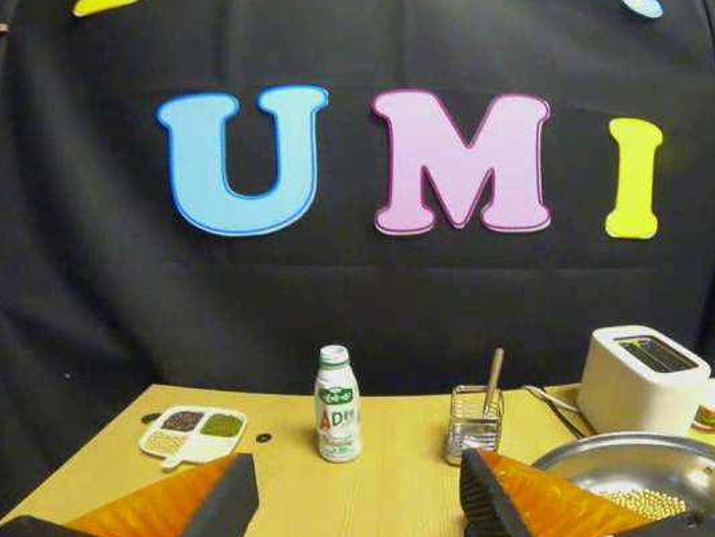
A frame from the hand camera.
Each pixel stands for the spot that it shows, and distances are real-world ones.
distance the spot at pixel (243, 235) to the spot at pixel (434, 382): 0.514 m.
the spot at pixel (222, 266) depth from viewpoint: 0.807 m.
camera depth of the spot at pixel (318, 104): 0.747 m.
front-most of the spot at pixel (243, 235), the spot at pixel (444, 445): The spot at pixel (444, 445).
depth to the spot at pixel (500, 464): 0.134 m.
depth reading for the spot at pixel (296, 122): 0.753 m.
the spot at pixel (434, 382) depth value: 0.854 m.
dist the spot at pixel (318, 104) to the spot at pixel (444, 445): 0.710 m.
